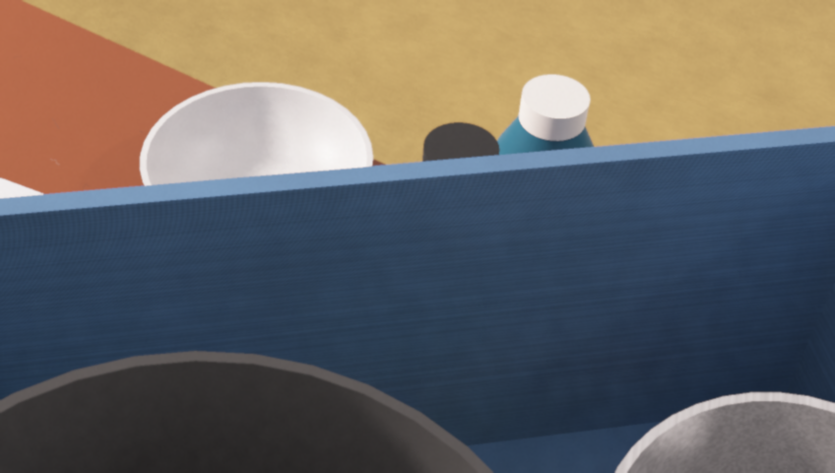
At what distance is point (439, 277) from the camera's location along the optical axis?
0.459m

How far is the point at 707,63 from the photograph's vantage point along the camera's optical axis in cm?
181.4

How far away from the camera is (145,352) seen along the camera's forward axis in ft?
1.507

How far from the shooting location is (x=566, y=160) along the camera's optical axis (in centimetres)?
42.9

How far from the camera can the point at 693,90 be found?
1769mm

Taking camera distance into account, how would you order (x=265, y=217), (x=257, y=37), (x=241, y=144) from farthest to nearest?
(x=257, y=37)
(x=241, y=144)
(x=265, y=217)

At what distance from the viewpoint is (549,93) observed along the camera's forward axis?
0.545 meters

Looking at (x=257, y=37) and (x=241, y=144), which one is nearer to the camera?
(x=241, y=144)

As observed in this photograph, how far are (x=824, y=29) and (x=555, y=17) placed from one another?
1.366 feet

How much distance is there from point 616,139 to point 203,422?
4.640ft

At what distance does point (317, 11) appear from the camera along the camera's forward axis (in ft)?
6.088

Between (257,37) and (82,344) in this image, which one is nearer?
(82,344)

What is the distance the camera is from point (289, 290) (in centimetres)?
44.9

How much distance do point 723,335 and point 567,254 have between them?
0.323ft

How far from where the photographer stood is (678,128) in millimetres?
1708

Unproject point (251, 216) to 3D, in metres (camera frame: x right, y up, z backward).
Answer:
(-0.057, 0.007, -0.418)

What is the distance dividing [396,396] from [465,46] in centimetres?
135.2

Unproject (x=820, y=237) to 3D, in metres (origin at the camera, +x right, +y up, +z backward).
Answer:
(0.159, -0.001, -0.483)

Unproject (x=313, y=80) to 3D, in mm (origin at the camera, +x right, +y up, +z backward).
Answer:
(-148, 222, -1742)

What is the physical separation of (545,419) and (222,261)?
0.181 meters

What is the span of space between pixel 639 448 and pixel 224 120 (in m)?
0.380

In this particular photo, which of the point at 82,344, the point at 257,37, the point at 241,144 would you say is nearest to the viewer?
the point at 82,344

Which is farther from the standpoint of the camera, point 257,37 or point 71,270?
point 257,37
